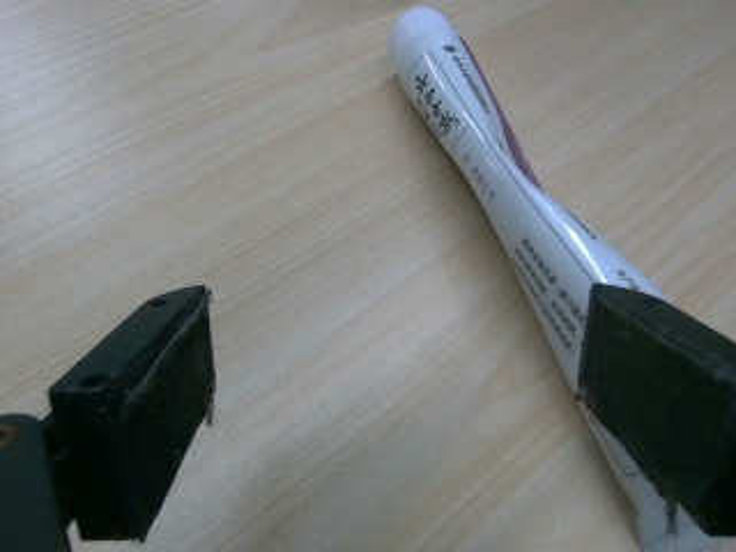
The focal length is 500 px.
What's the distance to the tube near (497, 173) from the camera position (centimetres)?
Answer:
14.8 cm
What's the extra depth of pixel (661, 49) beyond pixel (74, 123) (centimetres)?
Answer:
5.0 cm
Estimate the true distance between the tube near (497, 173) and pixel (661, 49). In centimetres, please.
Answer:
16.1 cm
